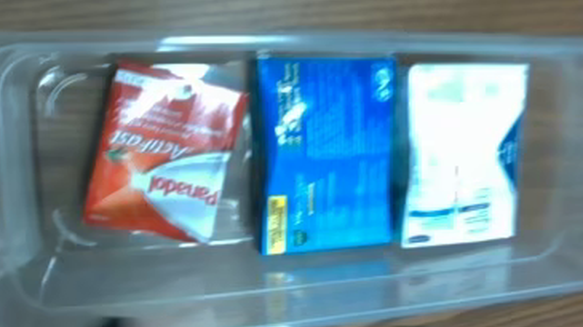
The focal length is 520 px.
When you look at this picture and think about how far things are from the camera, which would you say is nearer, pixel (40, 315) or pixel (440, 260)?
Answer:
pixel (40, 315)
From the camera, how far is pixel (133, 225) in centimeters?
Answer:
27.2 centimetres
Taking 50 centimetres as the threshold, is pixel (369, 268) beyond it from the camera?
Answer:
no
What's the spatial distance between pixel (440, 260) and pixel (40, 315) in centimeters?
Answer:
21.7 centimetres
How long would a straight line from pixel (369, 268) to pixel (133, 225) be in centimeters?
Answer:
13.3 centimetres
